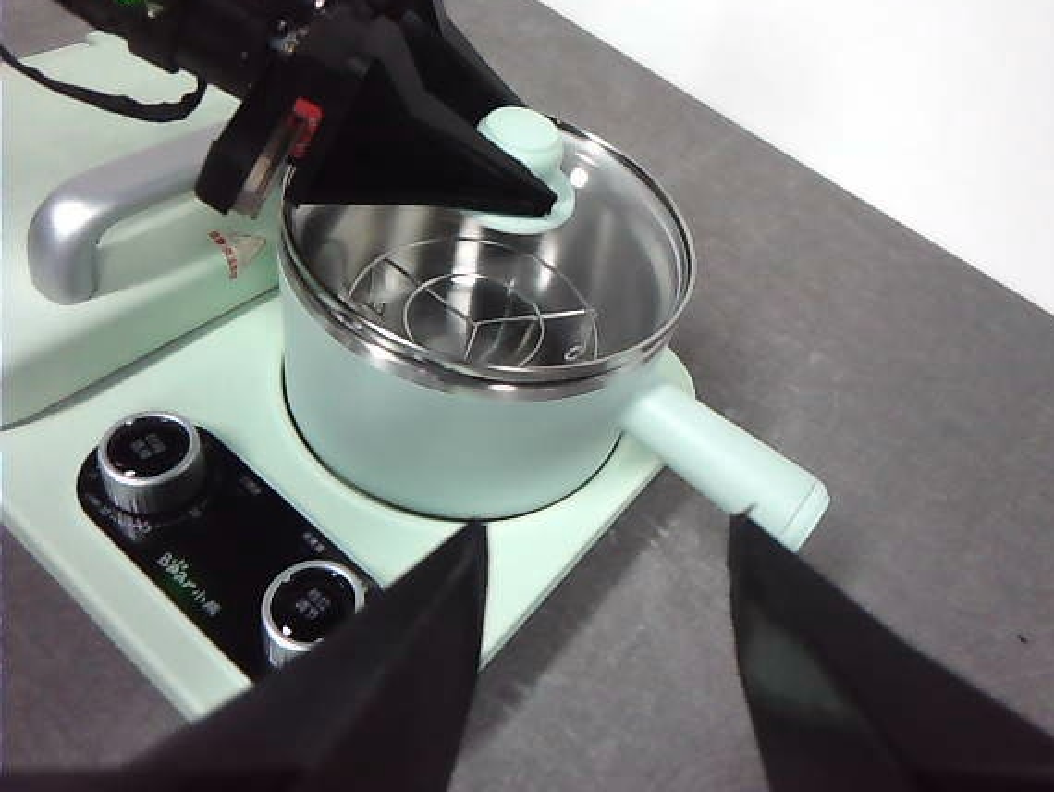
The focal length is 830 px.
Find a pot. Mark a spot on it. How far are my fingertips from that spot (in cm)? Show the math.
Where the fingertips would meet: at (613, 545), depth ≈ 12.3 cm
Pot: at (500, 395), depth ≈ 27.4 cm
Forward = object depth - fingertip depth = 27.4 - 12.3 = 15.1 cm
Right of the fingertips ≈ -3.6 cm
Down from the fingertips ≈ -1.3 cm
Straight-line distance = sqrt(forward^2 + right^2 + down^2) = sqrt(15.1^2 + (-3.6)^2 + (-1.3)^2) = 15.6 cm
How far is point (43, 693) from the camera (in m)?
0.306
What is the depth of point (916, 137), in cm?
63.3
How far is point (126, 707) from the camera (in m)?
0.311
